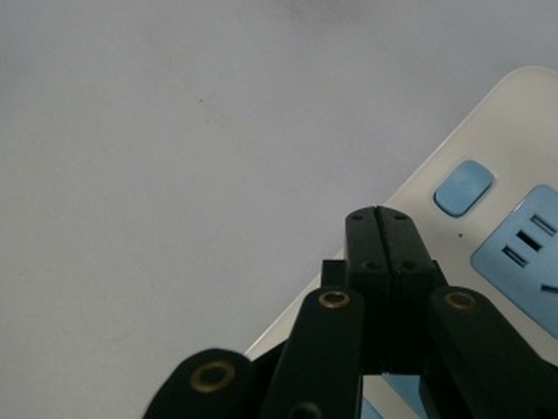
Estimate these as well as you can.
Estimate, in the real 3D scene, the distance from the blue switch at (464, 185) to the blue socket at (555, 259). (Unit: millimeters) 33
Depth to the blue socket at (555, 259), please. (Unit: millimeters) 109
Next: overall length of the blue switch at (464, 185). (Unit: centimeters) 1.9
